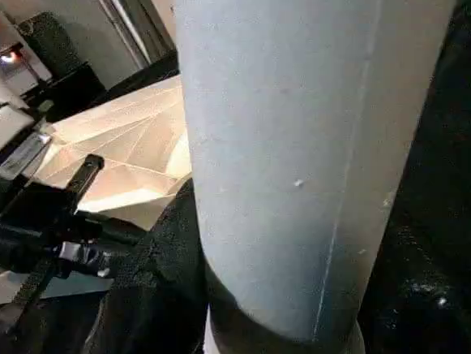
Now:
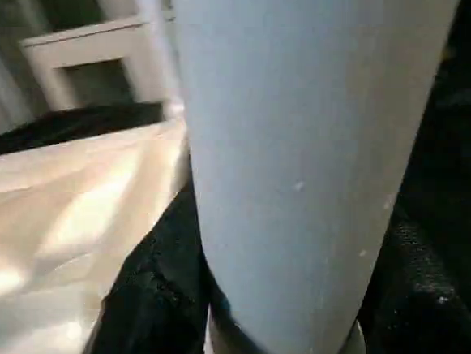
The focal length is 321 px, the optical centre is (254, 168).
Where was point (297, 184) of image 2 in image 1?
moved
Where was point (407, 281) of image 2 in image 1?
on the gripper
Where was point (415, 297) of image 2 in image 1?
on the gripper
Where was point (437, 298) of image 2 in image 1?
on the gripper
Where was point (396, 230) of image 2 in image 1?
on the gripper
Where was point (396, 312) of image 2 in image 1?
on the gripper
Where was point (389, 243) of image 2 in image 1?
on the gripper
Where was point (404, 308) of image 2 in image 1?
on the gripper
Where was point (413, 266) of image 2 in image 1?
on the gripper
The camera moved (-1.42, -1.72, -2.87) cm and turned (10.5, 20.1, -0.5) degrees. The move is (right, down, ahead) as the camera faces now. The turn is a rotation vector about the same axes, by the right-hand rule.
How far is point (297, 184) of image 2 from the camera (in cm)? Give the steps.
Same point in image 1: it moved, so can't triangulate
Depth by eye ≈ 5.3 cm
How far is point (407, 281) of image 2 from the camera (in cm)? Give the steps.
Same point in image 1: it moves with the camera, so can't triangulate
Depth by eye ≈ 6.5 cm
